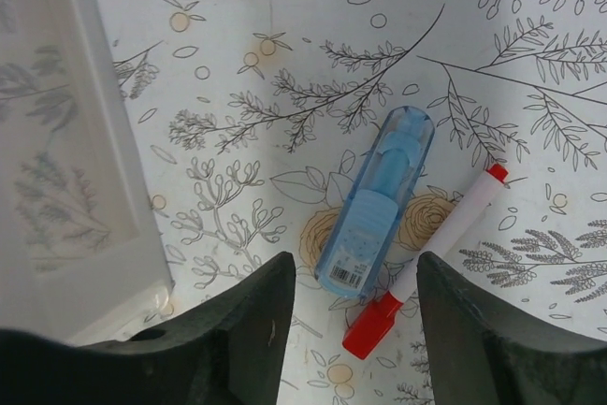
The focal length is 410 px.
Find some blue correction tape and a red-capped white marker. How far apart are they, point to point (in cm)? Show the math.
Blue correction tape: pixel (366, 227), depth ≈ 17.0 cm
Red-capped white marker: pixel (374, 323), depth ≈ 18.2 cm
Difference across the image ≈ 4.4 cm
Depth difference = 18.2 − 17.0 = 1.2 cm
Straight-line distance = √(difference across the image² + depth difference²) = √(4.4² + 1.2²) = 4.6 cm
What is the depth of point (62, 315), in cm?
13.7
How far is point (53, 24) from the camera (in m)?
0.178
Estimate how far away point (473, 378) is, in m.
0.076
